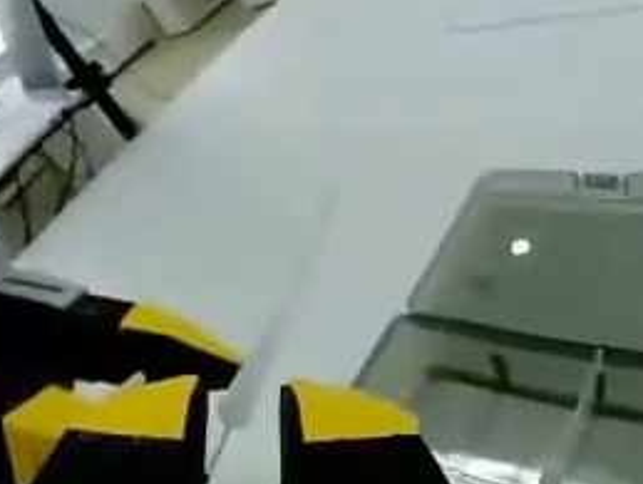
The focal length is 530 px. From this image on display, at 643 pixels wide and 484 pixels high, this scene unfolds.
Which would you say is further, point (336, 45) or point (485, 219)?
point (336, 45)

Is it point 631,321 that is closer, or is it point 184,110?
point 631,321

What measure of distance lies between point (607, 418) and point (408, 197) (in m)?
0.232

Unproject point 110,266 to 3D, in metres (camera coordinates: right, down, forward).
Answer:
(-0.227, 0.032, 0.541)

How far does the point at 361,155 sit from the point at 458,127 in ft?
0.302

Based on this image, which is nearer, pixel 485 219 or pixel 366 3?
pixel 485 219

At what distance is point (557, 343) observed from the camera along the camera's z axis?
0.713 feet

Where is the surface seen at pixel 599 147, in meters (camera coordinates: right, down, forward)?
(0.200, -0.057, 0.333)

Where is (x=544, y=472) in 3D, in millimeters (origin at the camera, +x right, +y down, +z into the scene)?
(107, 111, 216)

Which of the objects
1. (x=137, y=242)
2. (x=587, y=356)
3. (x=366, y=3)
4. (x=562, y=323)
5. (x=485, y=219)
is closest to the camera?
(x=587, y=356)

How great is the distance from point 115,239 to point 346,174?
0.294 meters

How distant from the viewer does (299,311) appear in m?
0.372

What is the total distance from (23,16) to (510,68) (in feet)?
2.520

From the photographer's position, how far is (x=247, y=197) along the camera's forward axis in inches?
20.09

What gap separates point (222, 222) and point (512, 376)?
0.328 meters

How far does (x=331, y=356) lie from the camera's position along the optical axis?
33.0 centimetres

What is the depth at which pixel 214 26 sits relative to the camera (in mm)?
4237

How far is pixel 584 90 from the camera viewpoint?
1.237 ft

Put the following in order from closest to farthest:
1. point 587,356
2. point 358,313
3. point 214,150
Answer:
1. point 587,356
2. point 358,313
3. point 214,150

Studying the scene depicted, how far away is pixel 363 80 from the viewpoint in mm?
568

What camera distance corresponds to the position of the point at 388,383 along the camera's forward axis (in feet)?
0.872

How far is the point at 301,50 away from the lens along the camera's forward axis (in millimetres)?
726

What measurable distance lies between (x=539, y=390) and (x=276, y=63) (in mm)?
626
